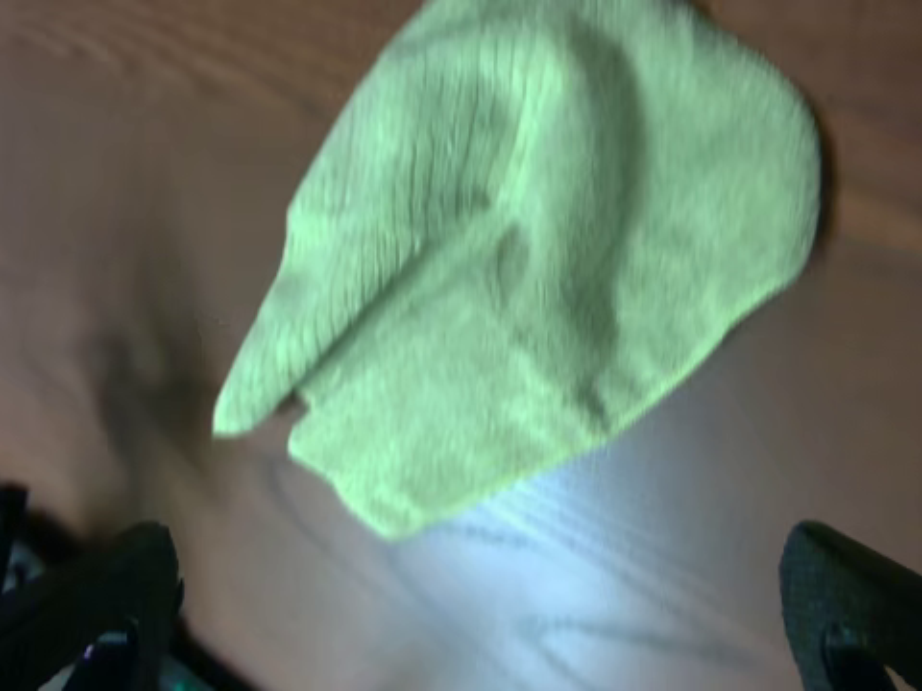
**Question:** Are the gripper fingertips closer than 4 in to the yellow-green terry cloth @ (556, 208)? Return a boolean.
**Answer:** false

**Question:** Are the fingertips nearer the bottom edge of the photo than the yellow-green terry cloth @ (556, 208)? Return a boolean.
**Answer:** true

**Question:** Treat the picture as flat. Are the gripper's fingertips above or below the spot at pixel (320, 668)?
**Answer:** above

